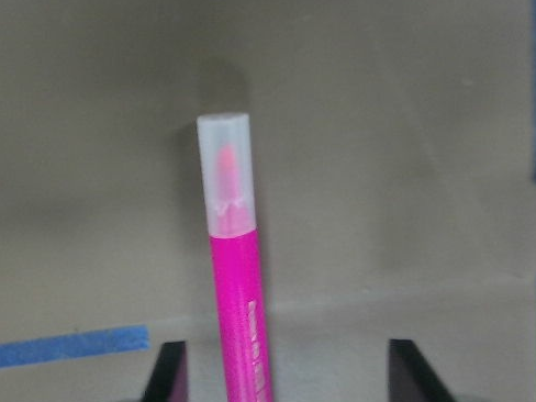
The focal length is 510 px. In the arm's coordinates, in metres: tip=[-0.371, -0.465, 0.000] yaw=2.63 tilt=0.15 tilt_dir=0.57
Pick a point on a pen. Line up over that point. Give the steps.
Pen: pixel (242, 334)
Going straight down, the gripper lands at: (286, 333)
Error right in the image ≈ -0.014 m
Error up in the image ≈ 0.005 m
Image right, in the arm's axes = (cos(yaw), sin(yaw)) = (cos(2.63), sin(2.63)) = (-0.872, 0.490)
Image up, in the arm's axes = (-sin(yaw), cos(yaw)) = (-0.490, -0.872)
Move = error right × image right + error up × image up = -0.014 × (-0.872, 0.490) + 0.005 × (-0.490, -0.872) = (0.010, -0.011) m
New position = tip + move = (-0.371, -0.465) + (0.010, -0.011) = (-0.361, -0.476) m
Length of the move = √(0.010² + (-0.011)²) = 0.015 m
Lined up before moving (within 0.02 m)? 0.015 < 0.02, so yes
